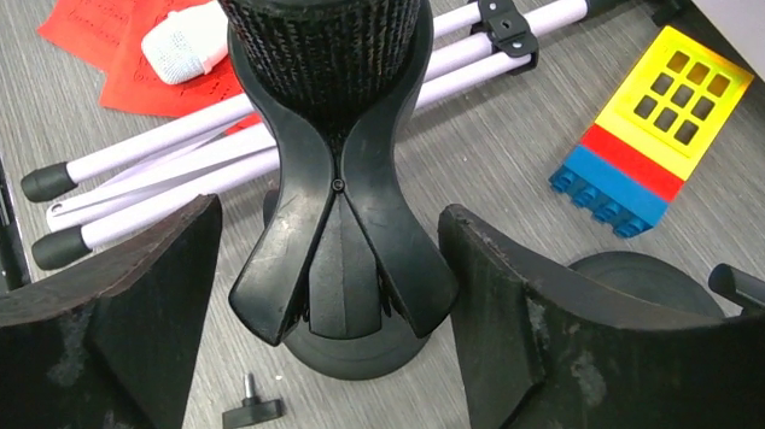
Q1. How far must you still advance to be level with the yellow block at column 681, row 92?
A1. Roughly 16.6 cm ahead of the tips.

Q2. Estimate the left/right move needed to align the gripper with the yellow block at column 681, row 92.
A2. 22.8 cm right, approximately.

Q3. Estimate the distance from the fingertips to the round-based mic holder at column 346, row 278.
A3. Around 3.6 cm, I'd say.

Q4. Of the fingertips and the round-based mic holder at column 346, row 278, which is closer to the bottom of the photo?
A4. The round-based mic holder at column 346, row 278 is nearer the bottom of the photo than the fingertips.

